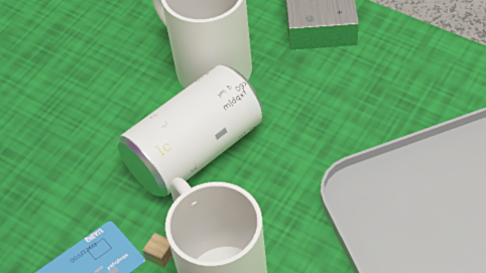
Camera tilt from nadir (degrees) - 36 deg
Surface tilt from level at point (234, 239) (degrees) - 90 deg
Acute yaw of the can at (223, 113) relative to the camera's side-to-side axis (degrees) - 42 deg
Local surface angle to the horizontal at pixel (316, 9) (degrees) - 0 deg
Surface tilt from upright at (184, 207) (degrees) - 0 deg
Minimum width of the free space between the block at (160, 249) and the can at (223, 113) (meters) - 0.036 metres
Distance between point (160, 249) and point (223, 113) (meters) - 0.130 metres
